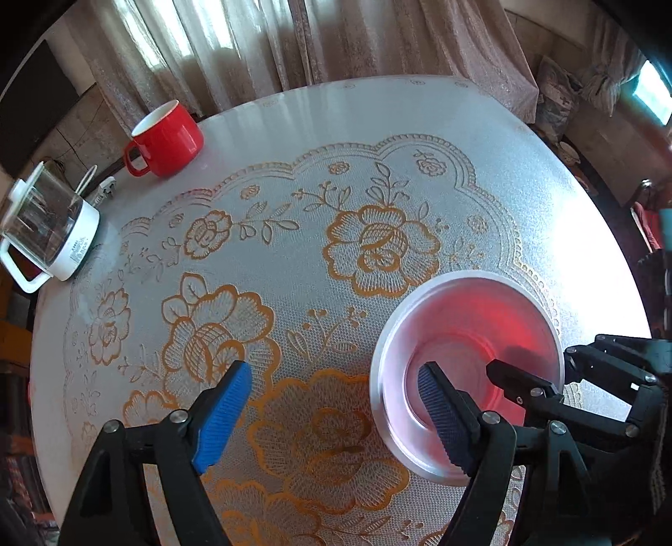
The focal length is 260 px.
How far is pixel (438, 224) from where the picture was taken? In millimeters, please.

Roughly 213 millimeters.

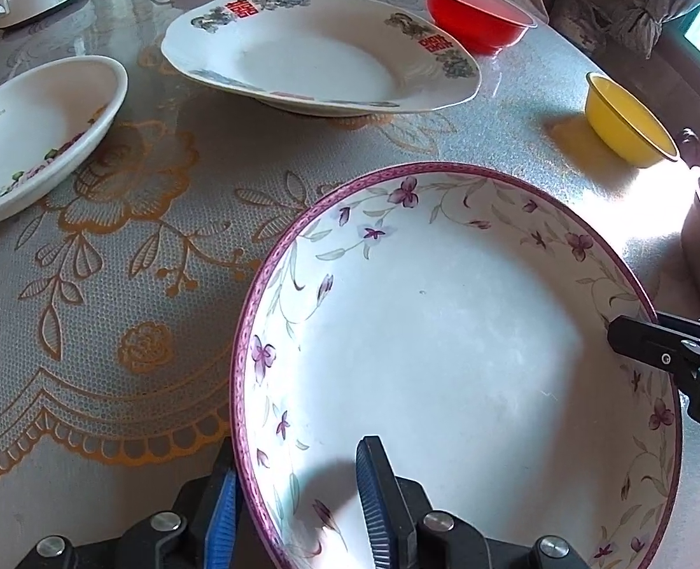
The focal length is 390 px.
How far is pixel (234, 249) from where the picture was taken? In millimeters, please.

Roughly 156 millimeters.

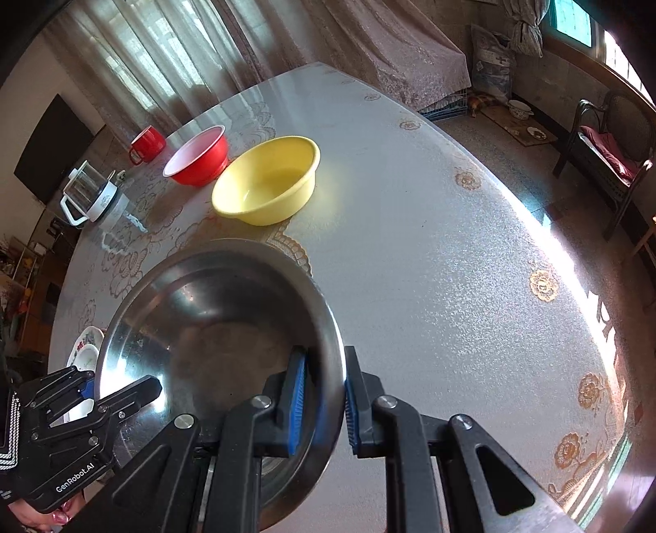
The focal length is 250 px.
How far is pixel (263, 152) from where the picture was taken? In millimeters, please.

Roughly 244 millimeters.

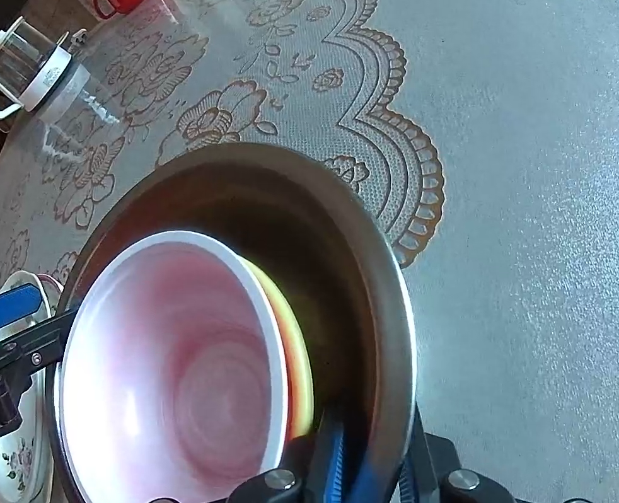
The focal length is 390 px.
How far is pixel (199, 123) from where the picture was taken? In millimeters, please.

Roughly 255 millimeters.

